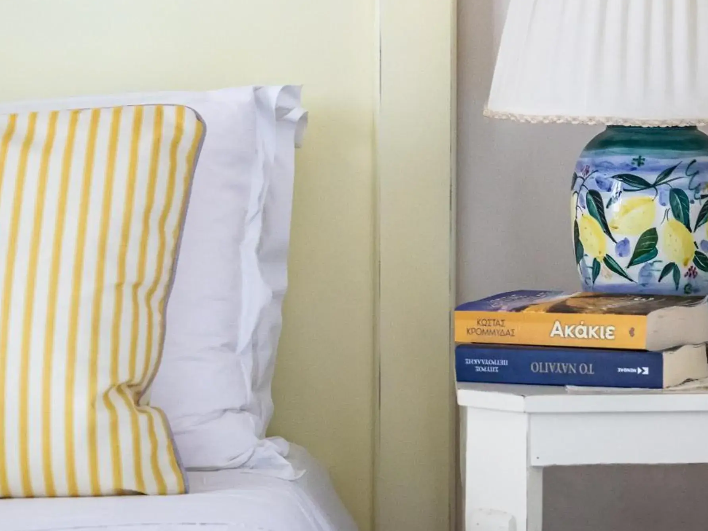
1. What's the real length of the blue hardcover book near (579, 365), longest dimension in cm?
23 cm
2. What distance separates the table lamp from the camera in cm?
154 cm
